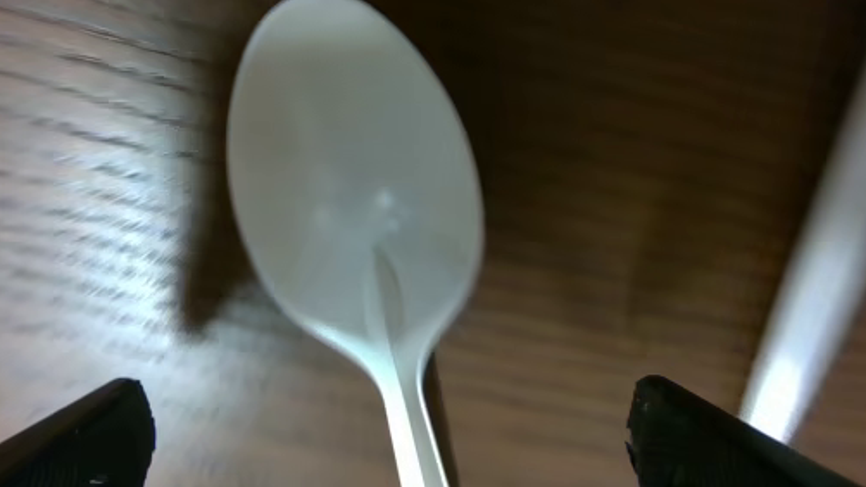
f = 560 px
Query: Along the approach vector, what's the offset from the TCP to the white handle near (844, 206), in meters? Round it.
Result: 0.03m
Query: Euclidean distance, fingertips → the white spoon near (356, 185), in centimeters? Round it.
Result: 4cm
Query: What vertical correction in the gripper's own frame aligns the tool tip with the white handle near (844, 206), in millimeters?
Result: up by 29mm
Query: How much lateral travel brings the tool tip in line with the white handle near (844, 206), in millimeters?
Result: right by 89mm
